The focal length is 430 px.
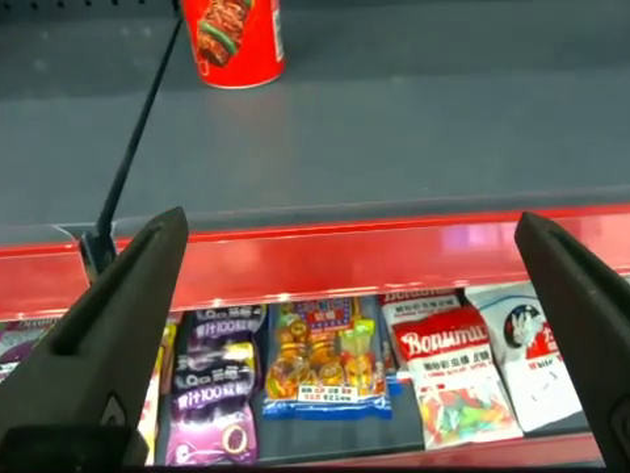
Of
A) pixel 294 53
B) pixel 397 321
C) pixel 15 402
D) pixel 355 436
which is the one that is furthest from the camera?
pixel 397 321

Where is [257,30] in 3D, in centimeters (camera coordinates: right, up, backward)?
(-3.9, 14.0, -29.6)

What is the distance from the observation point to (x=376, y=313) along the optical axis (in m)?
0.617

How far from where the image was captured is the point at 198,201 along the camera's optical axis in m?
0.227

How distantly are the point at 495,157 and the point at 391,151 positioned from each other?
60 mm

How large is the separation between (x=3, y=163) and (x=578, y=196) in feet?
1.069

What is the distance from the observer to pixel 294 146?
0.262 metres

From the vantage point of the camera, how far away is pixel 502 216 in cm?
22.2

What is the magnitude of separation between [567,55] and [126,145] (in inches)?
13.45

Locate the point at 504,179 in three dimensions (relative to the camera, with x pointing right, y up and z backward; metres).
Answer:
(0.104, 0.031, -0.234)

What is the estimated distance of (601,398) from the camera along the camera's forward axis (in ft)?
0.295

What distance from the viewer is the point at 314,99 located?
30.4 cm

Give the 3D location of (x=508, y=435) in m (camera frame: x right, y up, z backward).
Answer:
(0.241, -0.248, -0.528)

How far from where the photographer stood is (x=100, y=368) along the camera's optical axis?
2.95 inches

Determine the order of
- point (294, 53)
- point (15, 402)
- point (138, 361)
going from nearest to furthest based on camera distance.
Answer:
point (15, 402)
point (138, 361)
point (294, 53)

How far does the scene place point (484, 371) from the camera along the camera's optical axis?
0.553m

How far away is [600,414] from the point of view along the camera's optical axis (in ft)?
0.297

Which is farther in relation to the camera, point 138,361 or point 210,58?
point 210,58

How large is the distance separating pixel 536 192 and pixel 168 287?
19.5 centimetres

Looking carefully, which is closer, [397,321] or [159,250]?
[159,250]

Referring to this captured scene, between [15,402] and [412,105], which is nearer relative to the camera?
[15,402]

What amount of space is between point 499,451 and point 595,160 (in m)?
0.428

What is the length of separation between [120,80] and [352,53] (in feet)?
0.601
